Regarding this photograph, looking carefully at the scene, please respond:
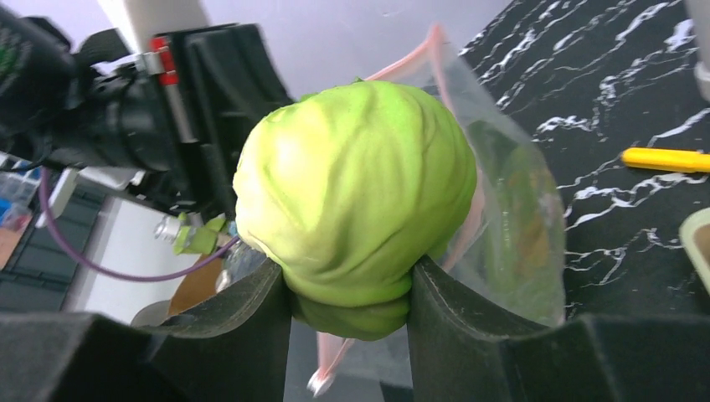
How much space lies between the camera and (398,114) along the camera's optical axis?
0.111m

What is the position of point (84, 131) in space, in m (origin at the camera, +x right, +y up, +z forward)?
(-0.152, 0.041, 0.202)

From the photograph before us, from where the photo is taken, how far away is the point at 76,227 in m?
2.164

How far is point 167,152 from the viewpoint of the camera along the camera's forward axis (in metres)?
0.184

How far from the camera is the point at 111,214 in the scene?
233.4cm

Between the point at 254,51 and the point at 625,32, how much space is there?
453 millimetres

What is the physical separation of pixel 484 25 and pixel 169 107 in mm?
588

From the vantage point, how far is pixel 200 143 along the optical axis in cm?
18.5

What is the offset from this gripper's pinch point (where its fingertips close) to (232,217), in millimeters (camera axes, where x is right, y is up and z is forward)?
(-69, 12, 58)

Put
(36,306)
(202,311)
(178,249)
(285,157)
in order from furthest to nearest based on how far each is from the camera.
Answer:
(36,306), (178,249), (285,157), (202,311)

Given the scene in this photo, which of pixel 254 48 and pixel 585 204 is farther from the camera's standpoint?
pixel 585 204

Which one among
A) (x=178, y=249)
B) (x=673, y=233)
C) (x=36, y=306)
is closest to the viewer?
(x=673, y=233)

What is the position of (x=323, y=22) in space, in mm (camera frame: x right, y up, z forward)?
(-52, 299, 591)

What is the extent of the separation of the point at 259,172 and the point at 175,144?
9.7 centimetres

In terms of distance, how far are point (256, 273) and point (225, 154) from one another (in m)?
0.103

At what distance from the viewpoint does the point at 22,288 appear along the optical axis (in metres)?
1.797

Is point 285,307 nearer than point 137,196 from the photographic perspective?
Yes

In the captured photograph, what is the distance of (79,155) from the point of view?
0.217m

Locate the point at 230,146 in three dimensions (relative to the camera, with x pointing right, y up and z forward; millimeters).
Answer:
(-67, 31, 193)

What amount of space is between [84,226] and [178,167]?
255.1cm

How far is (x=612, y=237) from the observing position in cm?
35.4

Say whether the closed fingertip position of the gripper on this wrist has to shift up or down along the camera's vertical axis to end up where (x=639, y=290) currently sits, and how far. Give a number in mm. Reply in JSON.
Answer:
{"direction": "down", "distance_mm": 58}

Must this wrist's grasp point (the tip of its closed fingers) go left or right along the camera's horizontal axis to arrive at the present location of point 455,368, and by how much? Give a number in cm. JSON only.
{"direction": "right", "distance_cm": 2.1}

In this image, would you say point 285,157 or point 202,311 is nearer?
point 202,311

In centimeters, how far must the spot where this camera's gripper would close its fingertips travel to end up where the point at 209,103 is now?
10.1

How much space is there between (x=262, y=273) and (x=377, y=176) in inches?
1.74

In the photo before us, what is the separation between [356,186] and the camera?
104 mm
